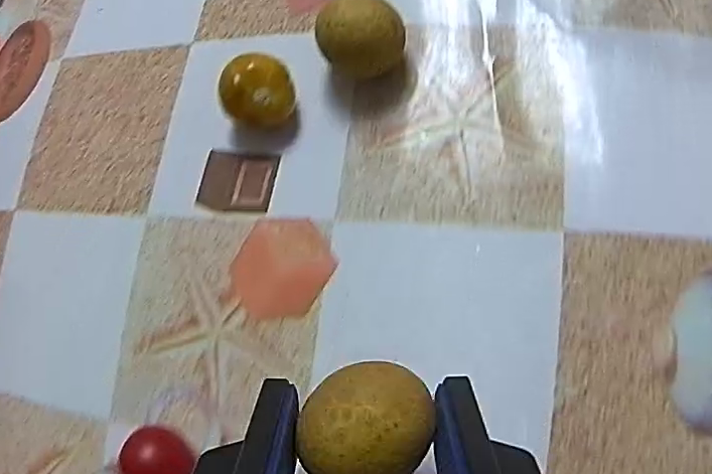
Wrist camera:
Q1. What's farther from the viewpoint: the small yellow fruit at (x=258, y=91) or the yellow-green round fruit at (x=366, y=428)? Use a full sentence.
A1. In this photo, of the small yellow fruit at (x=258, y=91) and the yellow-green round fruit at (x=366, y=428), the more distant one is the small yellow fruit.

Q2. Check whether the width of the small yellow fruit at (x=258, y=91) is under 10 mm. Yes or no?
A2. no

